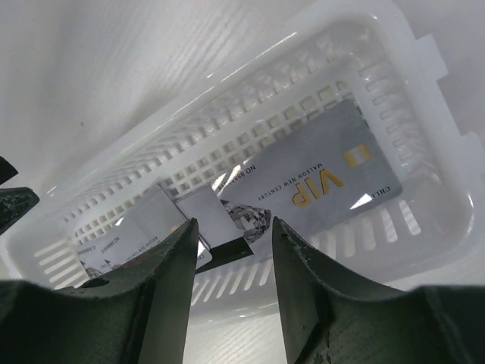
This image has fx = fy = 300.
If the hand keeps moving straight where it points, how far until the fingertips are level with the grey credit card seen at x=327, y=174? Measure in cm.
1.8 cm.
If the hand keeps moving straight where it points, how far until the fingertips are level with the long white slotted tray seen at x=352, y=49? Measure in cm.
4.9 cm.
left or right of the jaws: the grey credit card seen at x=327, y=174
Right.
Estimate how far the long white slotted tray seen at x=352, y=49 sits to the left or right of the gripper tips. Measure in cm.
Right 5.3 cm.
